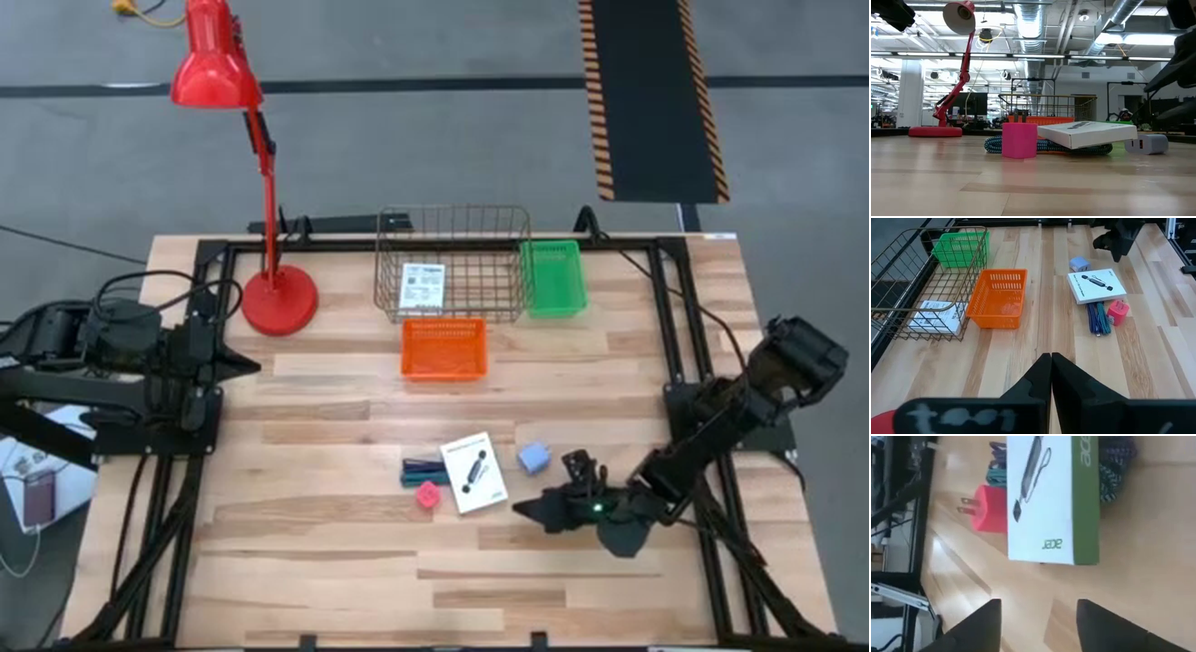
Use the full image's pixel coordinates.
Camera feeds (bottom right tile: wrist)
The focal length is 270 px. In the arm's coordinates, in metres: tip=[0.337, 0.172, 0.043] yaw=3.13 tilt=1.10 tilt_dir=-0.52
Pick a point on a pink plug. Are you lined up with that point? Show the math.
Pink plug: pixel (985, 508)
Where the gripper would land if lowered vertically: (1131, 604)
Error right in the image ≈ -0.105 m
Error up in the image ≈ 0.073 m
Image right, in the arm's axes = (cos(yaw), sin(yaw)) = (cos(3.13), sin(3.13)) = (-1.000, 0.012)
Image up, in the arm's axes = (-sin(yaw), cos(yaw)) = (-0.012, -1.000)
Move = error right × image right + error up × image up = -0.105 × (-1.000, 0.012) + 0.073 × (-0.012, -1.000) = (0.104, -0.074) m
New position = tip + move = (0.337, 0.172) + (0.104, -0.074) = (0.441, 0.098) m
Distance to move = √(0.104² + (-0.074)²) = 0.128 m
Lined up (within 0.02 m)? 0.128 ≥ 0.02, so no
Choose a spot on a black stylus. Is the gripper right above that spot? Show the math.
Black stylus: pixel (1051, 488)
Where the gripper would land if lowered vertically: (1131, 604)
Error right in the image ≈ -0.016 m
Error up in the image ≈ 0.060 m
Image right, in the arm's axes = (cos(yaw), sin(yaw)) = (cos(3.13), sin(3.13)) = (-1.000, 0.012)
Image up, in the arm's axes = (-sin(yaw), cos(yaw)) = (-0.012, -1.000)
Move = error right × image right + error up × image up = -0.016 × (-1.000, 0.012) + 0.060 × (-0.012, -1.000) = (0.015, -0.060) m
New position = tip + move = (0.337, 0.172) + (0.015, -0.060) = (0.352, 0.112) m
Distance to move = √(0.015² + (-0.060)²) = 0.062 m
Lined up (within 0.02 m)? 0.062 ≥ 0.02, so no
